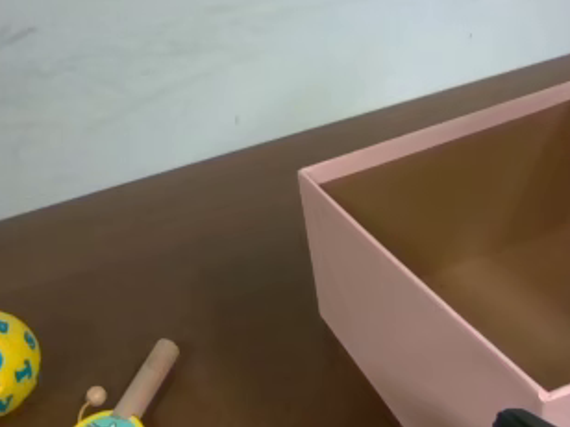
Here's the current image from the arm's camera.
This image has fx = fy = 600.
1. For my depth test, please say which of the surface at 204,73 and the surface at 285,329 is the farther object.
the surface at 204,73
2. For my depth test, please say which of the surface at 52,150 and the surface at 30,350 is the farther object.
the surface at 52,150
3. For my depth test, please say which of the surface at 12,187 and the surface at 511,339 is the farther object.
the surface at 12,187
4. I'd like the distance from the camera to the surface at 463,128. In inches, please.
14.2in
5. Distance of the surface at 463,128 relative to the surface at 30,350? In inches, please.
11.1in
6. I'd like to know the distance between the surface at 204,73 and the surface at 12,187. In inches, please.
8.8in
